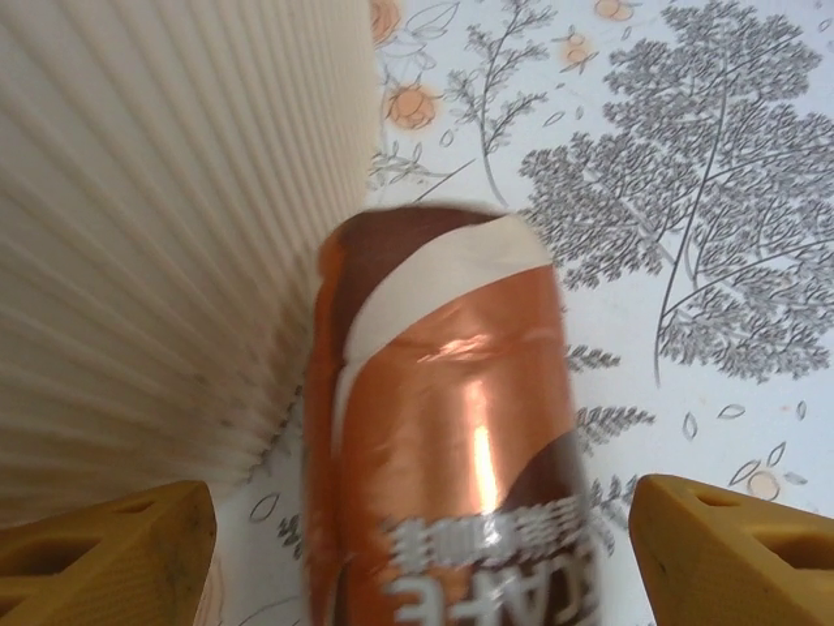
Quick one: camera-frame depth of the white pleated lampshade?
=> I'd say 7.2 centimetres.
